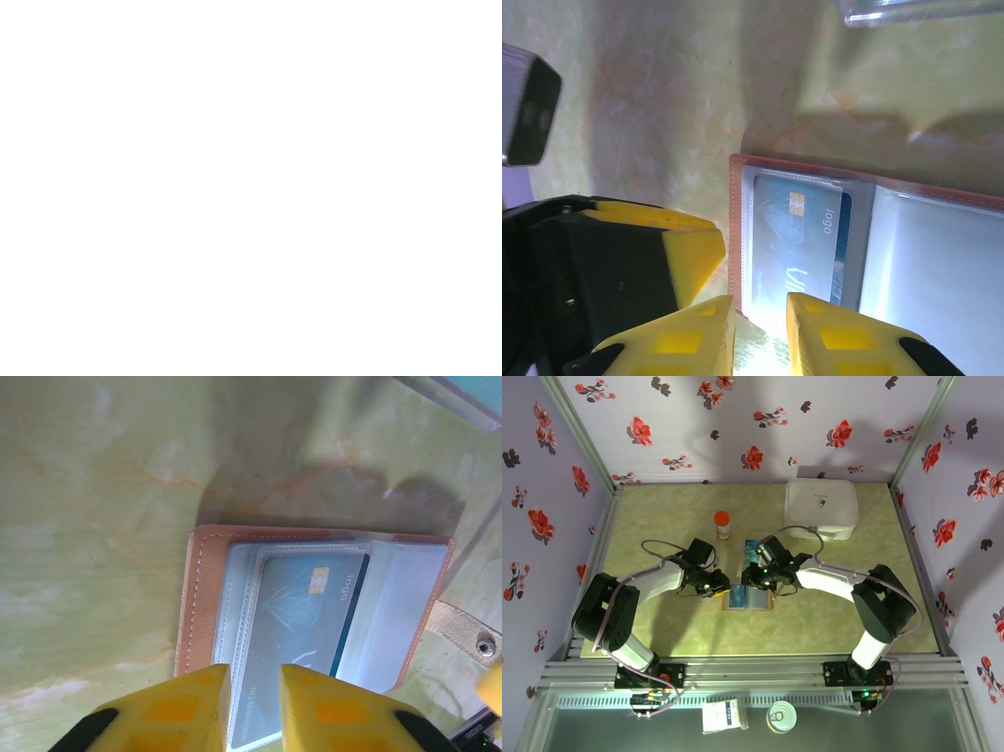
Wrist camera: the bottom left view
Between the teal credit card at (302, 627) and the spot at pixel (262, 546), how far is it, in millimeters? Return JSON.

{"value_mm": 40}

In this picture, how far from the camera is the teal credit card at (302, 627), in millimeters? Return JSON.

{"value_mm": 122}

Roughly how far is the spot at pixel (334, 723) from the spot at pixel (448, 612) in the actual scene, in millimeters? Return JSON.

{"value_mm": 163}

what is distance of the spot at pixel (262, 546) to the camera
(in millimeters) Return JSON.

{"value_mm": 101}

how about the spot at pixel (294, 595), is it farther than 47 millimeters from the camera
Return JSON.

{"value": true}

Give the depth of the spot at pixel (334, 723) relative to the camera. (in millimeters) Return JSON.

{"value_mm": 61}

